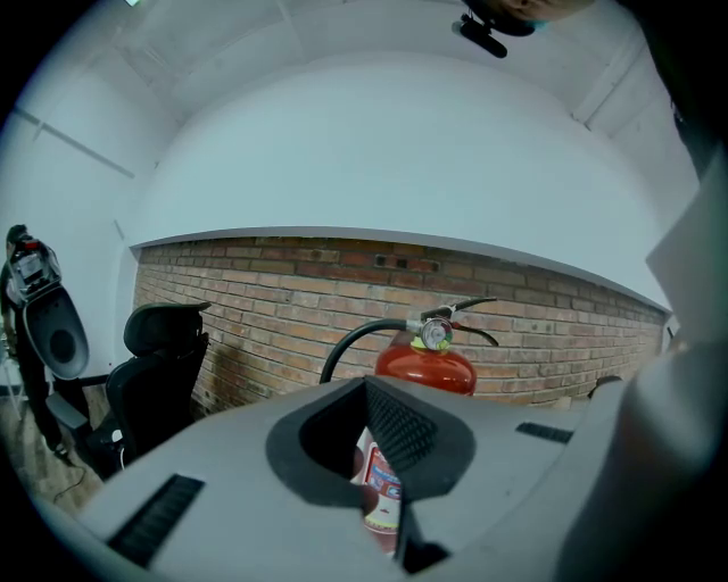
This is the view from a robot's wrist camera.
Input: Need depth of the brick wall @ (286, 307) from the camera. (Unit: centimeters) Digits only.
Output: 64
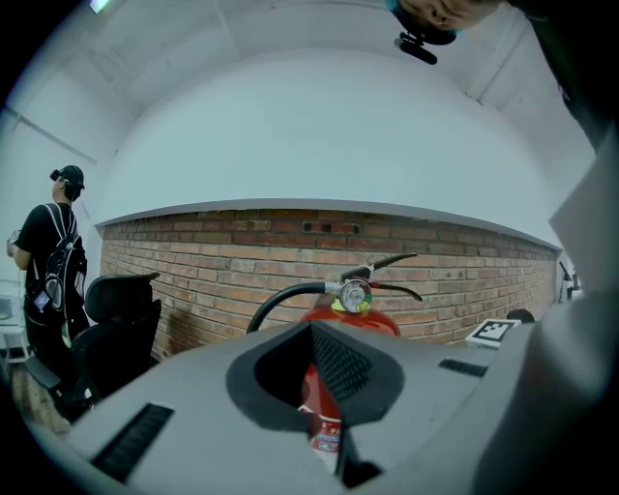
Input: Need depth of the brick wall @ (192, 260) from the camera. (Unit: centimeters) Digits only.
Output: 61
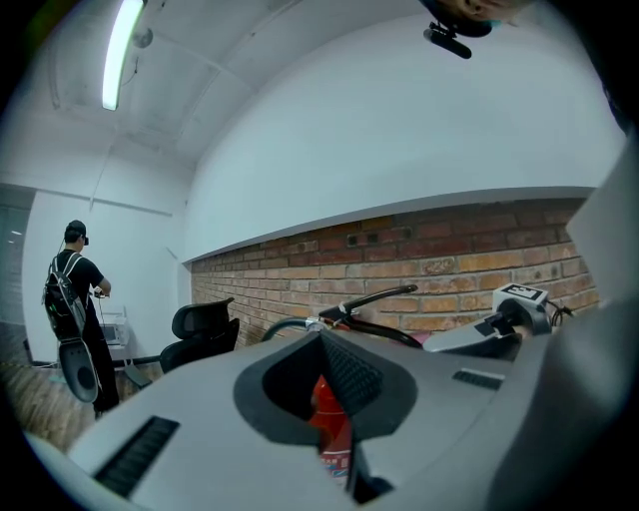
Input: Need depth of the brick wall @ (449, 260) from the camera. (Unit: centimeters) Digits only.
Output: 38
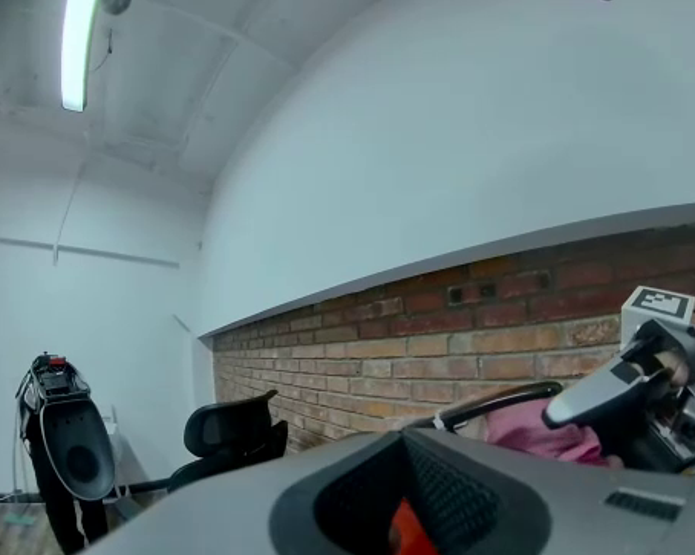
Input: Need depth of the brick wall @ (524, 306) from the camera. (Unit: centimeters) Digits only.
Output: 38
